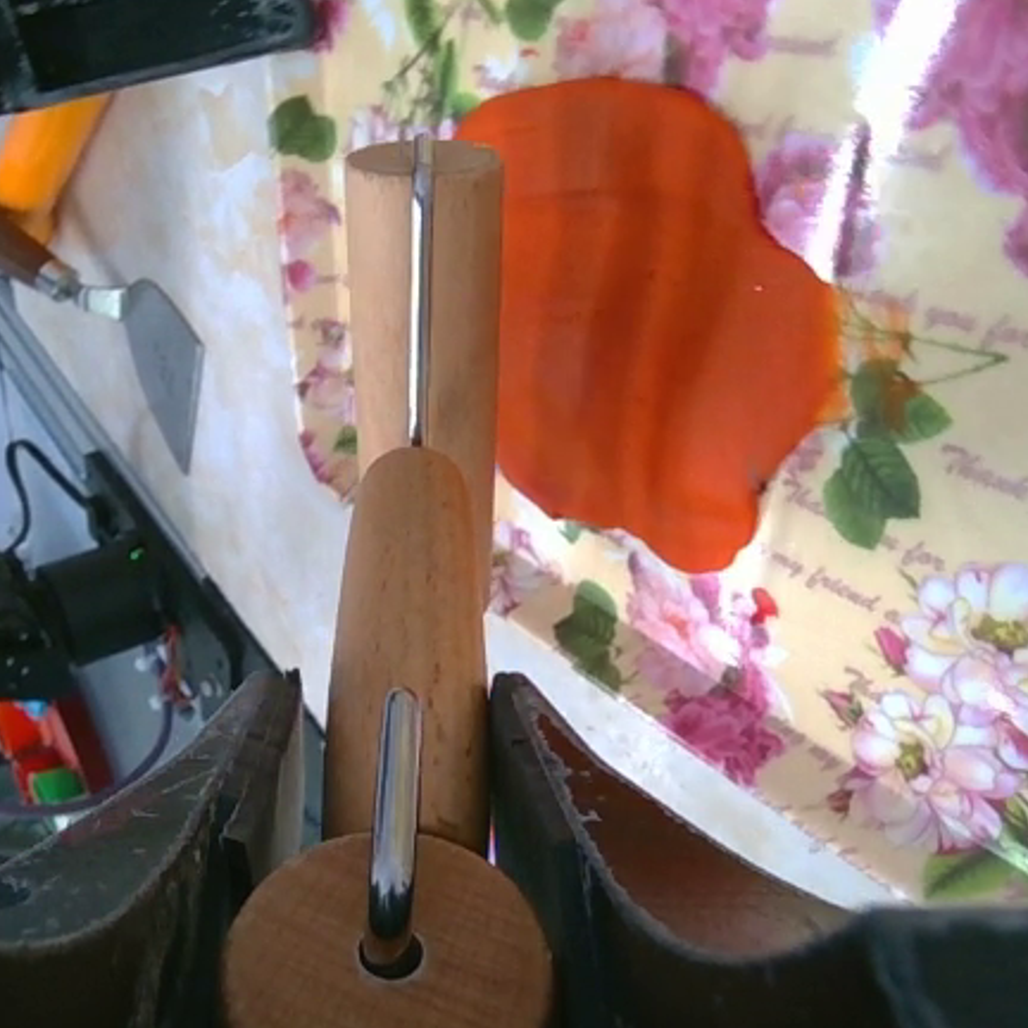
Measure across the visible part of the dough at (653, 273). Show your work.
True span ≈ 10.7 cm
Edge pixels: (628, 79), (692, 574)
Apparent span = √((692 - 628)² + (574 - 79)²) = 499 px
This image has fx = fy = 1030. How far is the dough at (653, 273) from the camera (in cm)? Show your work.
Depth = focal length · true span / apparent span = 1030 · 10.7 / 499 = 22.1 cm
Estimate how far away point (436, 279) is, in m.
0.178
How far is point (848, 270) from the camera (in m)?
0.181
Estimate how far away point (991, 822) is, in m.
0.194
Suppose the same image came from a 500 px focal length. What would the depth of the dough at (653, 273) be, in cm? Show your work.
Depth = focal length · true span / apparent span = 500 · 10.7 / 499 = 10.7 cm
